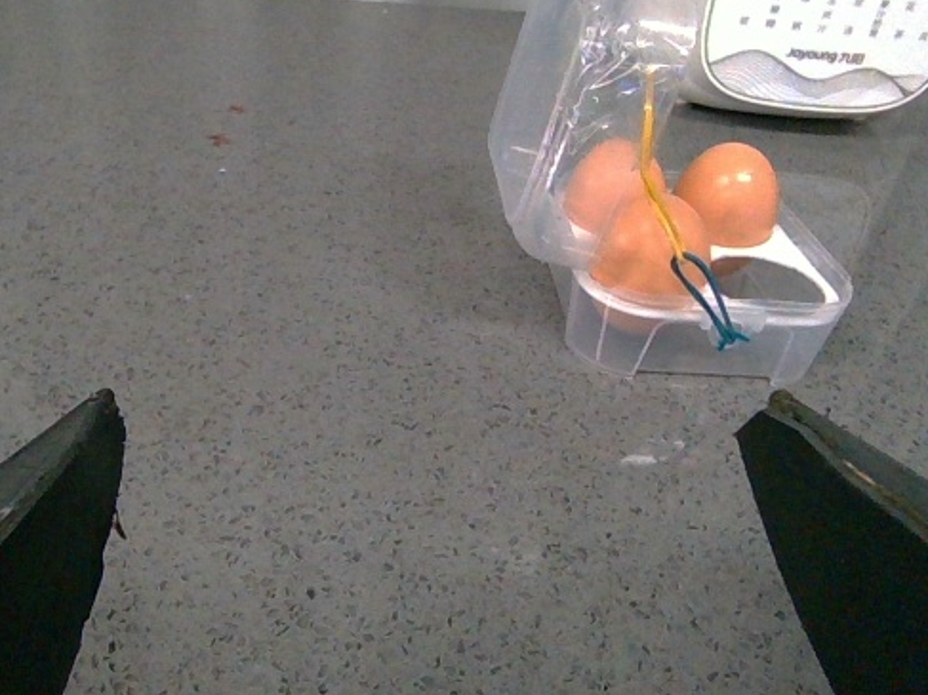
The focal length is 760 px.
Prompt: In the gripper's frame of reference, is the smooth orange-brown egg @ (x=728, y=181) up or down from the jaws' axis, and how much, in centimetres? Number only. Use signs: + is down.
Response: 5.2

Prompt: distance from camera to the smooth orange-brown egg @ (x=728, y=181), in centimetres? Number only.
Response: 29.4

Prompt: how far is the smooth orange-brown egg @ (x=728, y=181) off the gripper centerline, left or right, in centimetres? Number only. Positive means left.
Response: -13.3

